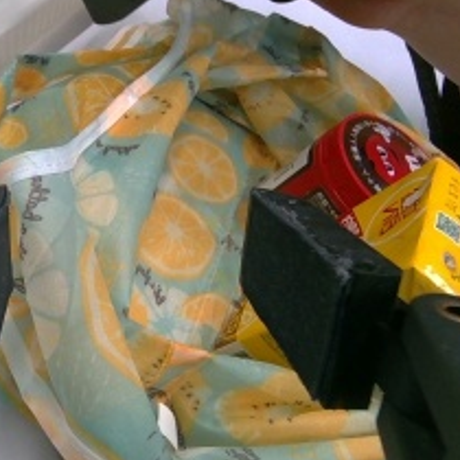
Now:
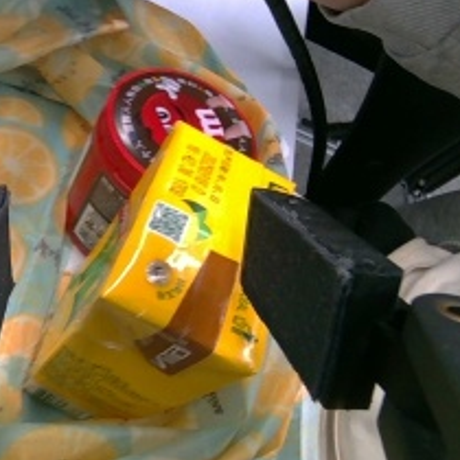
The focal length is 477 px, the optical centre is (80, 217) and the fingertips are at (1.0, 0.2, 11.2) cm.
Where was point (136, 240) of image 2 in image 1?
[429, 235]
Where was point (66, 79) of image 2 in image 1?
[260, 107]
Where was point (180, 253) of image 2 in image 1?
out of view
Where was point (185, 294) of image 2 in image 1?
out of view
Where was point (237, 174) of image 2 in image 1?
out of view
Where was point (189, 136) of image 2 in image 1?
[449, 171]
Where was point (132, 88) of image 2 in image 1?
[356, 126]
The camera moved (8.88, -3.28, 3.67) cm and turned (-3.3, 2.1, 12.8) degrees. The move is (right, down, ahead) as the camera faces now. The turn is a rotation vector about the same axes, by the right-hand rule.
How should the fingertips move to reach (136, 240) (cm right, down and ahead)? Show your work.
Same point in image 1: (429, 235)
Lens distortion: small
With the camera's turn undone = (429, 235) rotated by (3.3, -2.1, -12.8) degrees = (397, 133)
Disparity in x = 397 - 136 = 261 px
Pixels from centre = 397 - 80 = 317 px
Depth = (focal length · move right - pixels from centre · move ahead) / disparity = (477 · 8.88 - 317 · 3.67) / 261 = (4235.76 - 1163.39) / 261 = 3072.37 / 261 = 11.8 cm
Right of the camera = (x - centre x) · depth / focal length = (136 - 80) · 11.8 / 477 = 1.4 cm
Down from the camera = (y - centre y) · depth / focal length = (240 - 217) · 11.8 / 477 = 0.6 cm
From the fingertips = (right, down, depth) - fingertips = (1.4, 0.6, 11.8) - (1.0, 0.2, 11.2) = (0.4, 0.4, 0.6) cm
Between the fingers? yes
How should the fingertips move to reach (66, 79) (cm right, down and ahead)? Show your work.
Same point in image 1: (260, 107)
Lens distortion: small
With the camera's turn undone = (260, 107) rotated by (3.3, -2.1, -12.8) degrees = (211, 44)
Disparity in x = 211 - 66 = 145 px
Pixels from centre = 211 - 80 = 131 px
Depth = (focal length · move right - pixels from centre · move ahead) / disparity = (477 · 8.88 - 131 · 3.67) / 145 = (4235.76 - 480.77) / 145 = 3754.99 / 145 = 25.9 cm
Right of the camera = (x - centre x) · depth / focal length = (66 - 80) · 25.9 / 477 = -0.8 cm
Down from the camera = (y - centre y) · depth / focal length = (79 - 217) · 25.9 / 477 = -7.5 cm
From the fingertips = (right, down, depth) - fingertips = (-0.8, -7.5, 25.9) - (1.0, 0.2, 11.2) = (-1.8, -7.7, 14.7) cm
Between the fingers? no
